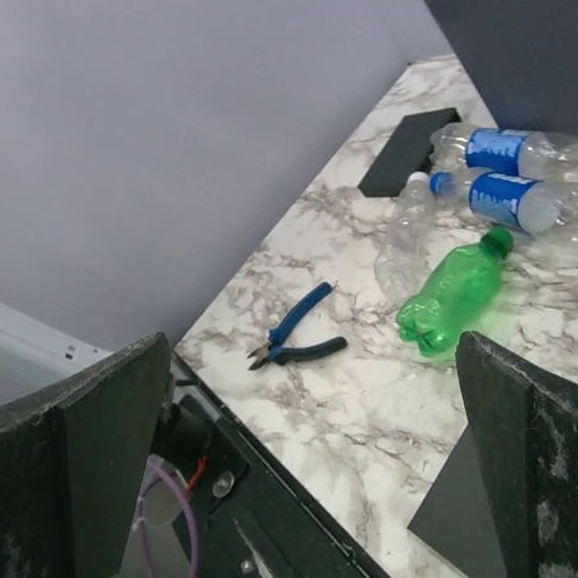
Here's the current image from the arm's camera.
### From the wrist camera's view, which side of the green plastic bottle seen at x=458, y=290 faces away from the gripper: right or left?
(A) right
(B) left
(A) right

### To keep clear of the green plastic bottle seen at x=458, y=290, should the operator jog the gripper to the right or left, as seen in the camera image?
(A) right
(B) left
(B) left

